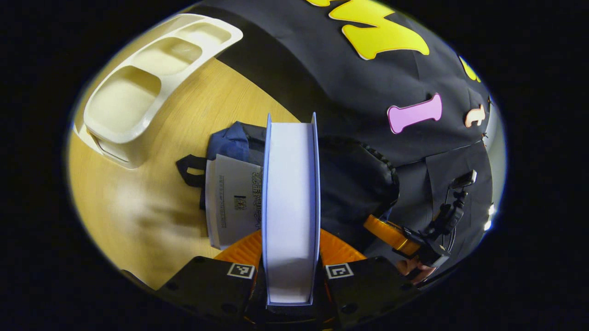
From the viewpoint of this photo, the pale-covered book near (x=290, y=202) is 107 mm away.
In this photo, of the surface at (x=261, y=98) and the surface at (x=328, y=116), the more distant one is the surface at (x=328, y=116).
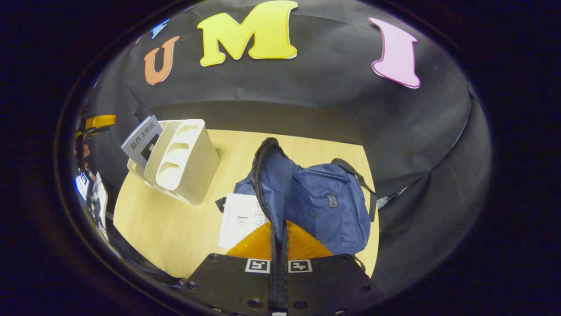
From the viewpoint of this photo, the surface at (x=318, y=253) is 81 mm away.
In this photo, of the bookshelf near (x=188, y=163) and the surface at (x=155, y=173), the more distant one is the surface at (x=155, y=173).
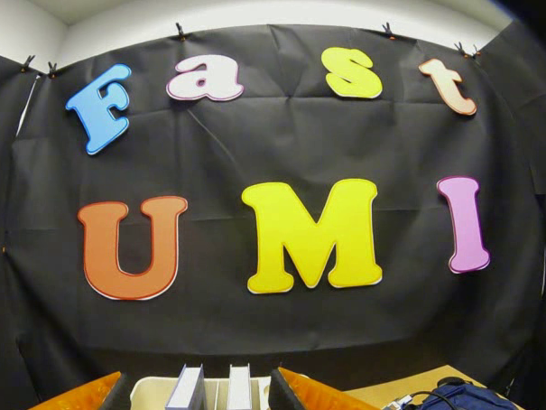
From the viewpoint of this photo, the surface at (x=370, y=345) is 604 mm away.
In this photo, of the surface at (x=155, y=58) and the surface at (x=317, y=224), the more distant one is the surface at (x=155, y=58).
